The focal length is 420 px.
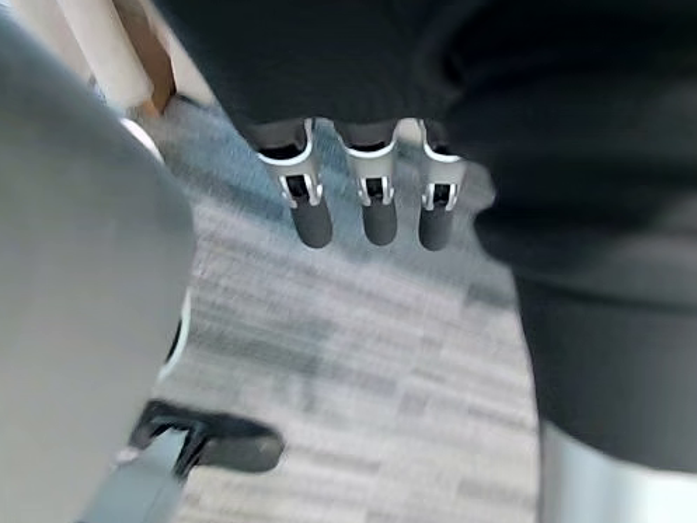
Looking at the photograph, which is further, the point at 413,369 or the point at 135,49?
the point at 413,369

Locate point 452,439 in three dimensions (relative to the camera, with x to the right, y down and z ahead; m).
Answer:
(0.163, 0.279, 0.649)

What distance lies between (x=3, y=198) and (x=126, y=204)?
0.027 meters

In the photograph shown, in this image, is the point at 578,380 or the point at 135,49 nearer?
the point at 578,380

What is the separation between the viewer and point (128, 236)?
0.110 meters

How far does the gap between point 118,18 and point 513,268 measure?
19.06 inches

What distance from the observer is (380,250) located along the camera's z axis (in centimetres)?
61.1

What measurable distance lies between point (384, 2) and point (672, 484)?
85mm

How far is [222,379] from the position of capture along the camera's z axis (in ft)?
1.896

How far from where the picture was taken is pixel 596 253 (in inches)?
2.04

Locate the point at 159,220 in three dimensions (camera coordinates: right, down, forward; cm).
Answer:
(-5.1, -1.1, 12.1)

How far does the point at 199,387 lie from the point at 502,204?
1.904 feet

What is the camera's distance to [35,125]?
0.090 m

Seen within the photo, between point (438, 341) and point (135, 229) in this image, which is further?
point (438, 341)

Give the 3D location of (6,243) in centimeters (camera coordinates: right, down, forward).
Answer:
(-6.3, -0.3, 8.5)

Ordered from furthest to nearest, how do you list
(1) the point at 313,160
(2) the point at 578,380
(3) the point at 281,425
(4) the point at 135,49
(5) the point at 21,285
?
(3) the point at 281,425 → (4) the point at 135,49 → (1) the point at 313,160 → (5) the point at 21,285 → (2) the point at 578,380

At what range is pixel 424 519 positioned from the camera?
645 millimetres

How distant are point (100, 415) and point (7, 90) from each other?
0.236 feet

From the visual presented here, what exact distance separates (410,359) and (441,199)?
0.499 m

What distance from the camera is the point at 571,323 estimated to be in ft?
0.199

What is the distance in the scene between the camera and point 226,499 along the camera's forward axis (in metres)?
0.586

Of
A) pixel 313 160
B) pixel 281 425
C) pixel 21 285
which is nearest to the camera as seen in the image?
pixel 21 285

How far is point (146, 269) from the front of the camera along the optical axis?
116mm
